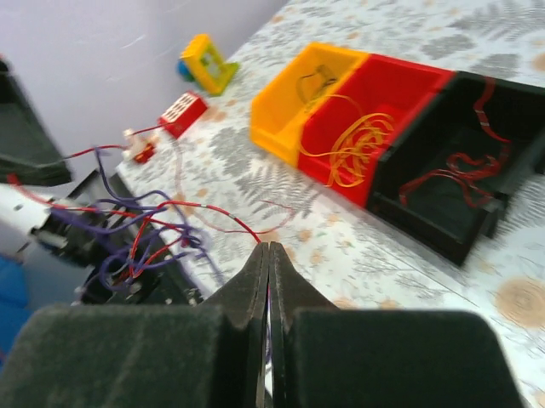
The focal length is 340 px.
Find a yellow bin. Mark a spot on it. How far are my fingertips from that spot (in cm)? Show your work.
Where the fingertips would meet: at (269, 250), depth ≈ 14.9 cm
Yellow bin: at (283, 106), depth ≈ 54.2 cm
Ahead = object depth - fingertip depth = 54.2 - 14.9 = 39.3 cm
Right of the fingertips ≈ 1.8 cm
Down from the fingertips ≈ -18.3 cm
Straight-line distance = √(ahead² + right² + down²) = √(39.3² + 1.8² + (-18.3)²) = 43.4 cm
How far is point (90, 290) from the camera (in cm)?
56.5
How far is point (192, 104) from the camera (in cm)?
68.8
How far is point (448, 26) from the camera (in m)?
0.523
